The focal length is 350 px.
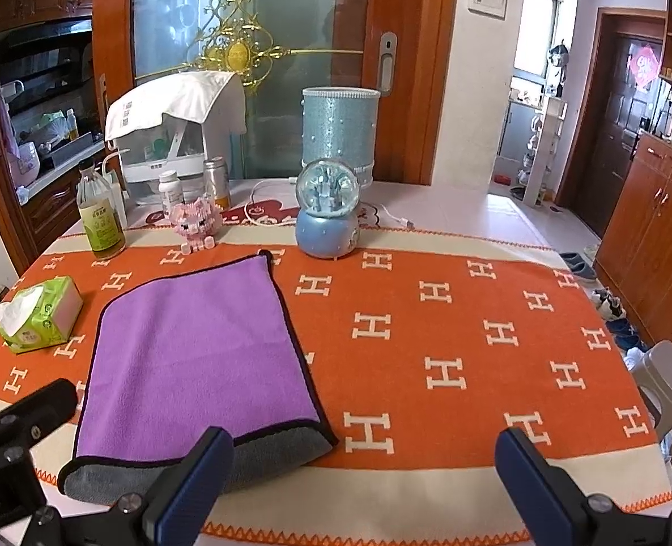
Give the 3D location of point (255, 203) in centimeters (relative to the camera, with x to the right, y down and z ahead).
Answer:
(-17.5, -15.5, 73.7)

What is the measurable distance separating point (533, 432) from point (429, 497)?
0.462 ft

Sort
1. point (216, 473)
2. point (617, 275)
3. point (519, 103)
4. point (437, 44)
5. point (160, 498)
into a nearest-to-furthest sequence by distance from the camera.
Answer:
point (160, 498) → point (216, 473) → point (437, 44) → point (617, 275) → point (519, 103)

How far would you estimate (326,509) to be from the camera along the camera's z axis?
0.803 ft

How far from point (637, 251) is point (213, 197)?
212.1 cm

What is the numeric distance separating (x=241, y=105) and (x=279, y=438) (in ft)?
2.48

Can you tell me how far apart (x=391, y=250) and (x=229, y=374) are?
0.34 meters

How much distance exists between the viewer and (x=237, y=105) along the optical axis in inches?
29.12

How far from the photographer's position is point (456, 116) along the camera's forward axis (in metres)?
0.74

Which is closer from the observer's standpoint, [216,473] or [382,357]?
[216,473]

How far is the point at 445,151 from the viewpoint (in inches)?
31.39

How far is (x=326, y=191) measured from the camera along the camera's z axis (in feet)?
1.69

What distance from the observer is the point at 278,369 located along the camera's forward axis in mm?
368

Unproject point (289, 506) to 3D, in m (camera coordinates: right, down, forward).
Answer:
(-0.044, 0.197, 0.246)

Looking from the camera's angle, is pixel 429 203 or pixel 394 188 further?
pixel 394 188

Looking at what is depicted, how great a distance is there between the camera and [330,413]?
0.33 metres

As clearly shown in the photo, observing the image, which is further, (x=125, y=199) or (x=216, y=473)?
(x=125, y=199)

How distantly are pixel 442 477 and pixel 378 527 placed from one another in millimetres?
78

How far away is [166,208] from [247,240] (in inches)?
9.35

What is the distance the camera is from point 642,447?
25.4cm

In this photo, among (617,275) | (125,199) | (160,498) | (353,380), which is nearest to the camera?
(160,498)

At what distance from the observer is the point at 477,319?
1.444 feet

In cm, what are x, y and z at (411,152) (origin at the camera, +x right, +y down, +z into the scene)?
(17.9, -30.3, 81.1)
